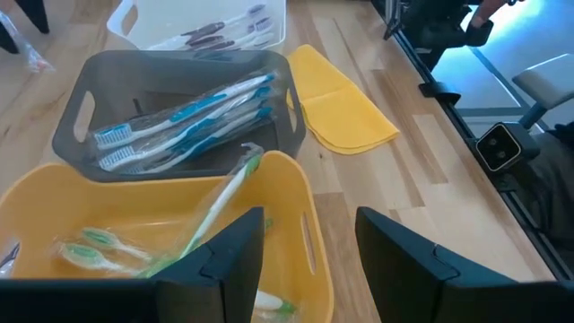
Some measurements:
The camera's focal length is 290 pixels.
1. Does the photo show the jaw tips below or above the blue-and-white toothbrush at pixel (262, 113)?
below
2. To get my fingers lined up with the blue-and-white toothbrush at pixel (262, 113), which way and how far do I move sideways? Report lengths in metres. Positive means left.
0.041
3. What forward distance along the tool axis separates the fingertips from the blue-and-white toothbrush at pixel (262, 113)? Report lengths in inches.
9.3
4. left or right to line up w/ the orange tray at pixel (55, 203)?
left
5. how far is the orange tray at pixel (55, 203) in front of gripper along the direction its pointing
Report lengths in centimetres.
9.6
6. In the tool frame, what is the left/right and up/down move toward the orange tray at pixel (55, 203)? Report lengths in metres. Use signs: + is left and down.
0.186, 0.046
